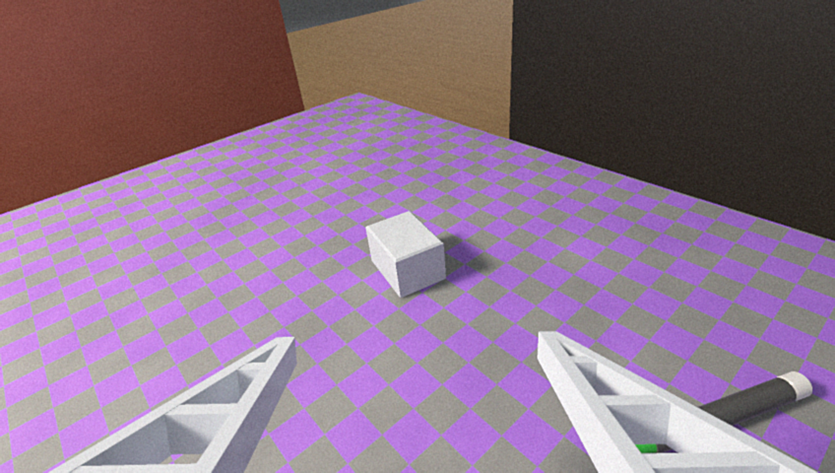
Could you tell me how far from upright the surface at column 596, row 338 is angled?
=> 90°
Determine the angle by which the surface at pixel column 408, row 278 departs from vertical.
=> 0°
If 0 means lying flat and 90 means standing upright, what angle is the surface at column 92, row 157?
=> 90°
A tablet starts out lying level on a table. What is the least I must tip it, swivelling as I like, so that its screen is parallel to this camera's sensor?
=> 55°
